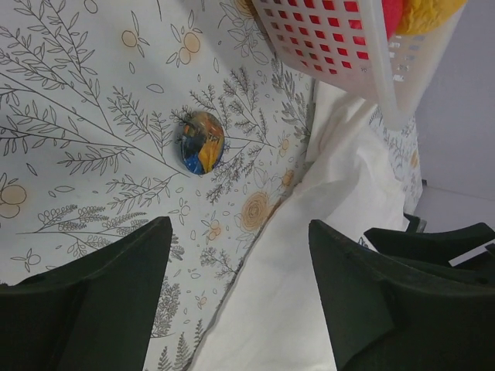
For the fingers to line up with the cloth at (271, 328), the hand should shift 38 mm right.
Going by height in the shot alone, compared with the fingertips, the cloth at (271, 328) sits lower.
